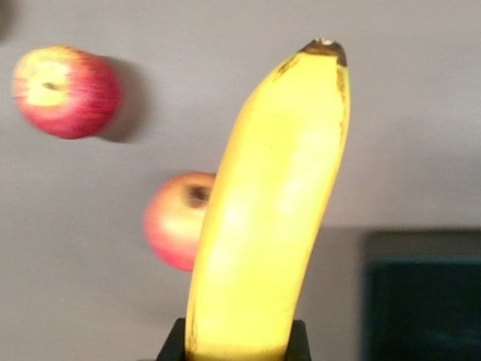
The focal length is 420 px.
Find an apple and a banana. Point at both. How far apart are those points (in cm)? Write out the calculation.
Apple: pixel (67, 88), depth ≈ 30.7 cm
Banana: pixel (281, 157), depth ≈ 12.1 cm
Gap across the image ≈ 16.4 cm
Depth gap = 30.7 - 12.1 = 18.6 cm
Straight-line distance = √(gap across the image² + depth gap²) = √(16.4² + 18.6²) = 24.8 cm
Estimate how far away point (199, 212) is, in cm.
29.8
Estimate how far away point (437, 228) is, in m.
0.348
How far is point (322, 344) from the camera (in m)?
0.378
